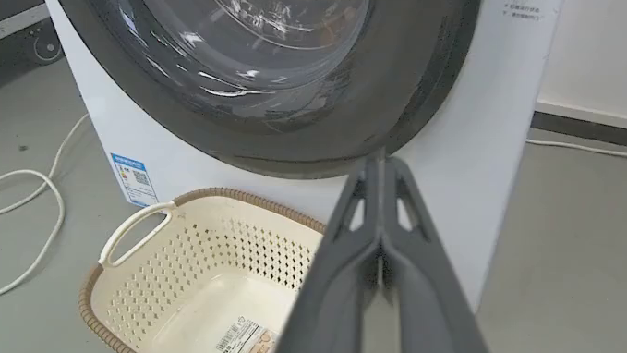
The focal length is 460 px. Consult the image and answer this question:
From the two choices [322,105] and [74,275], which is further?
[74,275]

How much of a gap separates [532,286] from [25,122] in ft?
3.852

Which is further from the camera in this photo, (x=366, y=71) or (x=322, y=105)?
(x=322, y=105)

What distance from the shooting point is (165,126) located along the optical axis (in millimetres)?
595

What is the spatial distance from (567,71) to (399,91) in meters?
0.663

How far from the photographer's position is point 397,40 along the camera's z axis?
380 millimetres

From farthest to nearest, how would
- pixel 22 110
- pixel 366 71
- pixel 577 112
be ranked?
1. pixel 22 110
2. pixel 577 112
3. pixel 366 71

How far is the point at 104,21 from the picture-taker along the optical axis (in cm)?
54.2

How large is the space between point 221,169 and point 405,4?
0.394 meters

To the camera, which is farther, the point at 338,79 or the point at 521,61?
the point at 338,79

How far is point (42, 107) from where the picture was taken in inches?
47.20

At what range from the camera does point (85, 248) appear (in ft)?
2.679

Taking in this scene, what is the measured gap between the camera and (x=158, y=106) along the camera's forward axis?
0.581m

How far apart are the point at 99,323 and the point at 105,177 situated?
1.638 feet

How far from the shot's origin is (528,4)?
1.117 ft

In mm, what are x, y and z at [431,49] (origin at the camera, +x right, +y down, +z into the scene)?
(98, -106, 362)

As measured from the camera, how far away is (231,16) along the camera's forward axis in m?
0.538

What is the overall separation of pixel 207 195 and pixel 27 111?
0.788 meters

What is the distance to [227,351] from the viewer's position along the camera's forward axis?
646 mm

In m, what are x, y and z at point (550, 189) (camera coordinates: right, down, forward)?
(0.461, 0.028, 0.835)

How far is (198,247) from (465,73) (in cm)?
47.6

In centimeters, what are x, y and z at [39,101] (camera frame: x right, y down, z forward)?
(-70.2, -19.6, 123.0)

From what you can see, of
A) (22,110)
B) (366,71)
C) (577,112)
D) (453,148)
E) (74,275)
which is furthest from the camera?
(22,110)
